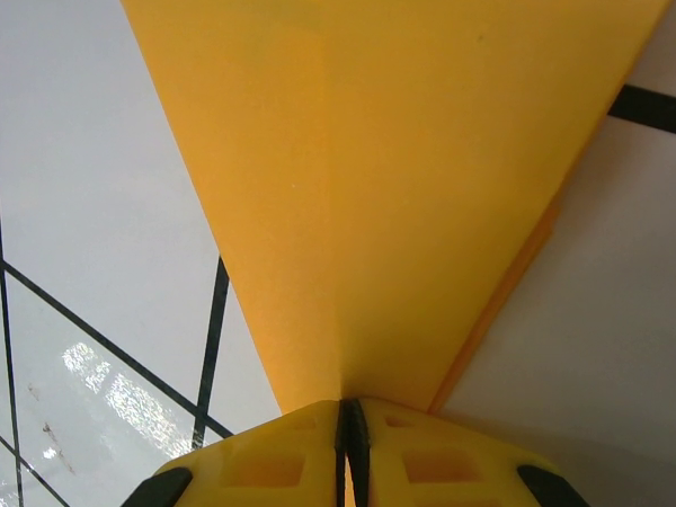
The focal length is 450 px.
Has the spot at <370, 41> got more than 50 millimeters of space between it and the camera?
yes

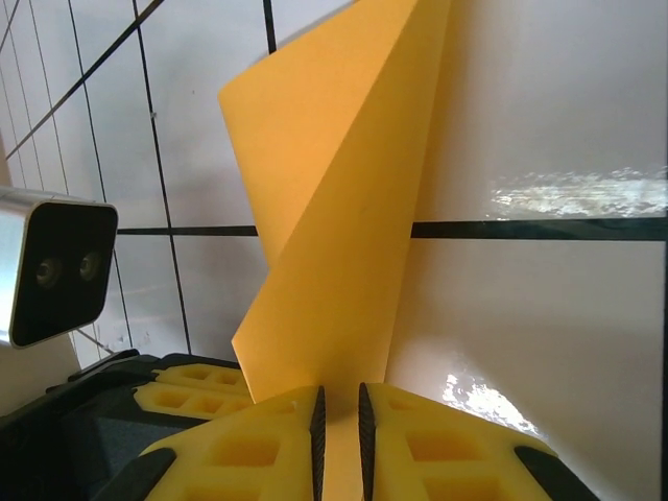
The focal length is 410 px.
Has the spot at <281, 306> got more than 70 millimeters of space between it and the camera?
yes

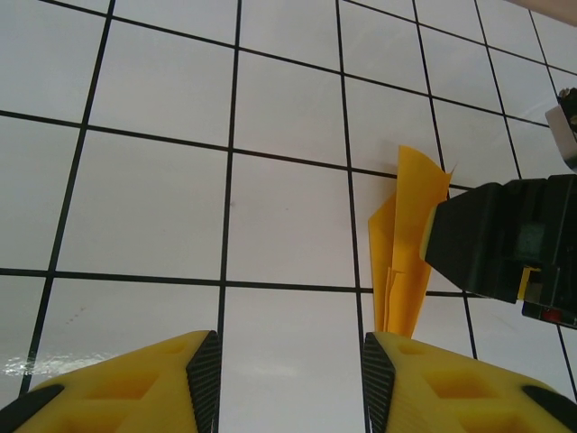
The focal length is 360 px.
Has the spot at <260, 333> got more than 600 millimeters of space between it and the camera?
no

